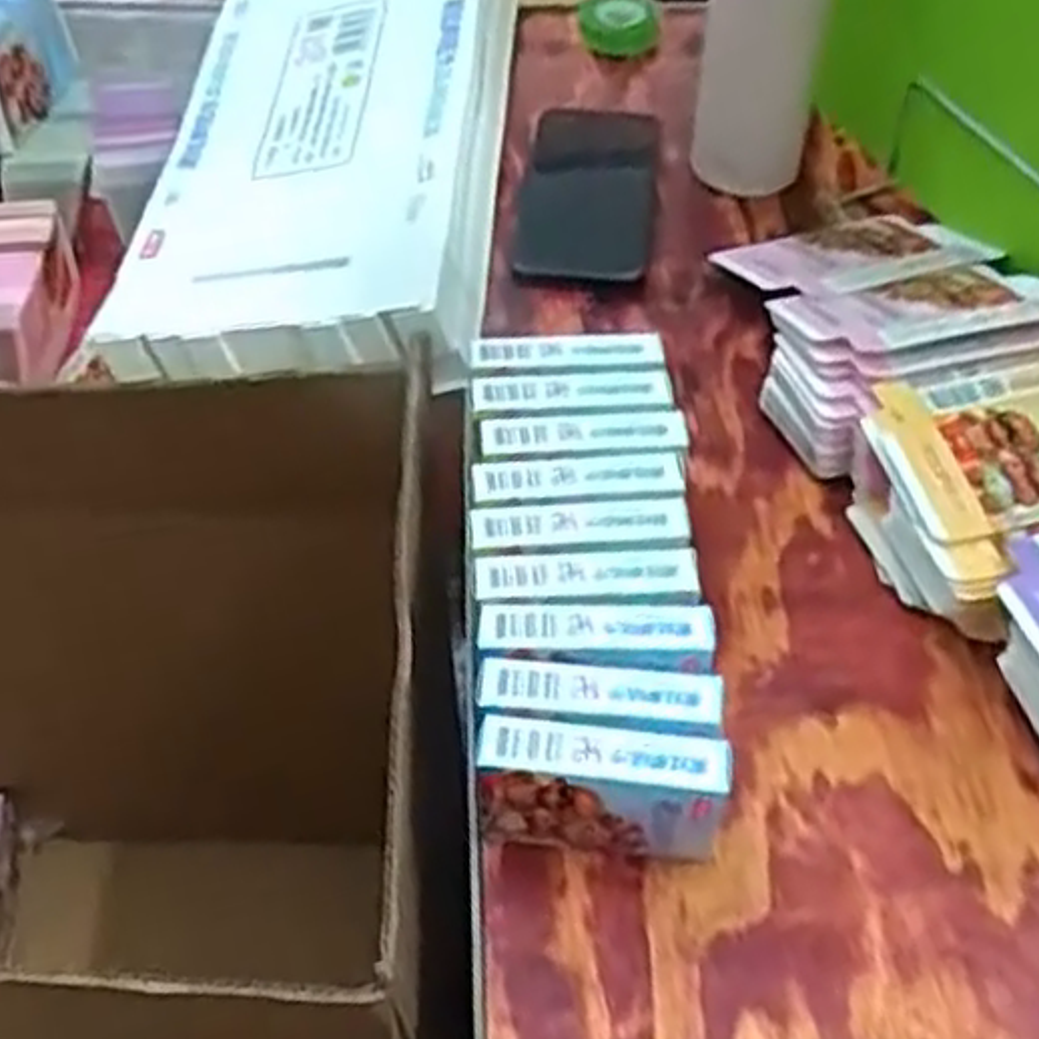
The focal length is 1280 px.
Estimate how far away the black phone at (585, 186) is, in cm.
77.8
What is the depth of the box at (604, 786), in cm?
49.2
